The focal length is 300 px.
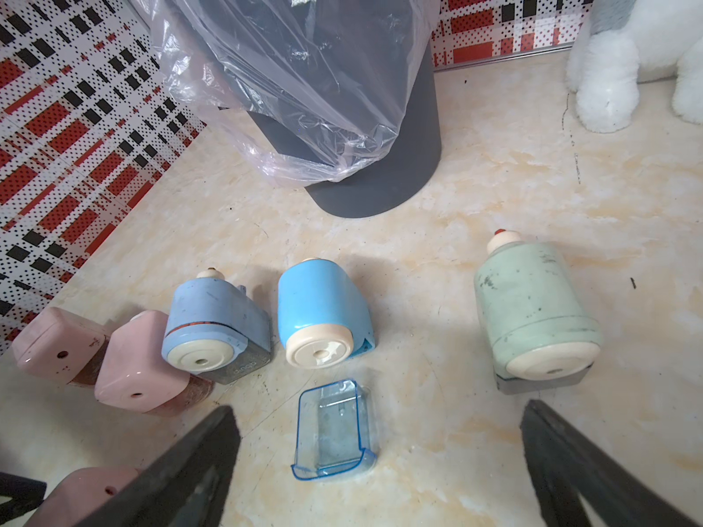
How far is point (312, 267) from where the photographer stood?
23.8cm

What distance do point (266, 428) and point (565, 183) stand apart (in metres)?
0.363

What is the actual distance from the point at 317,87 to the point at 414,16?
0.282 feet

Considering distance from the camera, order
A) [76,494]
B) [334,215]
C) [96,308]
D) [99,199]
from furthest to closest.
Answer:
[99,199] → [96,308] → [334,215] → [76,494]

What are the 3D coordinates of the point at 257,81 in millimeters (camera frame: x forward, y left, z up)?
(225, 69, 127)

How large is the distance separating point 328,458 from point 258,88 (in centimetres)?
27.5

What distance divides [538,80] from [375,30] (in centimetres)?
30.8

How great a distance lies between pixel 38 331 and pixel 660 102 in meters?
0.709

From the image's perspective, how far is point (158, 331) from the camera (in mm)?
288

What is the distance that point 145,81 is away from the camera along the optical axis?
2.254 feet

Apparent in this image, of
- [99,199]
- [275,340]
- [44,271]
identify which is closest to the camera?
[275,340]

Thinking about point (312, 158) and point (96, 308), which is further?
point (96, 308)

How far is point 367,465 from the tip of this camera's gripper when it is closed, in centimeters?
15.2

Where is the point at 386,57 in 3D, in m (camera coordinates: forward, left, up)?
(0.216, -0.027, 0.143)

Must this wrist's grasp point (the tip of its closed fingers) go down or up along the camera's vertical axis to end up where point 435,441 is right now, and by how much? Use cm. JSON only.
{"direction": "down", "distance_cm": 7.3}

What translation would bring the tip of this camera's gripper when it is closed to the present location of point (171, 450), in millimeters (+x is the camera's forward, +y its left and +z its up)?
(-17, 54, 6)

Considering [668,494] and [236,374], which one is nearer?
[668,494]

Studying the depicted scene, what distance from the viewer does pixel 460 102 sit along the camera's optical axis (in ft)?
1.368

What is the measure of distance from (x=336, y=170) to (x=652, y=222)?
28.1cm

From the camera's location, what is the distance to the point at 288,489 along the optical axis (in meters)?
0.240

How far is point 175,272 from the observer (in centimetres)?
46.2

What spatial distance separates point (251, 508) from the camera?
9.58 inches

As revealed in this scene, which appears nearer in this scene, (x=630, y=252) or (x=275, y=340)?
(x=630, y=252)

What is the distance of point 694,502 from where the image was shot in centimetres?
14.7

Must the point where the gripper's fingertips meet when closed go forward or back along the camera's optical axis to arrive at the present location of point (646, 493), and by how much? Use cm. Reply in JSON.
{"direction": "back", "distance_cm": 4.0}

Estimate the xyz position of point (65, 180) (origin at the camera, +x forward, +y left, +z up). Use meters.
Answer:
(0.599, 0.531, 0.145)

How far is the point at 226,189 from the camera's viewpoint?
0.546 meters
